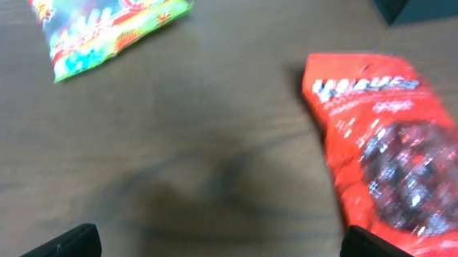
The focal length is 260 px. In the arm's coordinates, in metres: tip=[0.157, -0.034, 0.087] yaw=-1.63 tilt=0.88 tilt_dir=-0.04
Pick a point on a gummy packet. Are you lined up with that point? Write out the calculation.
Gummy packet: at (400, 157)
Spot straight below the gripper: (219, 250)
Gap right in the image ≈ 0.122 m
Gap up in the image ≈ 0.058 m
Image right, in the arm's axes = (cos(yaw), sin(yaw)) = (cos(-1.63), sin(-1.63)) = (-0.059, -0.998)
Image up, in the arm's axes = (-sin(yaw), cos(yaw)) = (0.998, -0.059)
Move = gap right · image right + gap up · image up = 0.122 · (-0.059, -0.998) + 0.058 · (0.998, -0.059) = (0.051, -0.125) m
Goal = tip + move = (0.157, -0.034) + (0.051, -0.125) = (0.208, -0.159) m
Length of the move = √(0.051² + (-0.125)²) = 0.135 m
Lined up (within 0.02 m)? 0.135 ≥ 0.02, so no
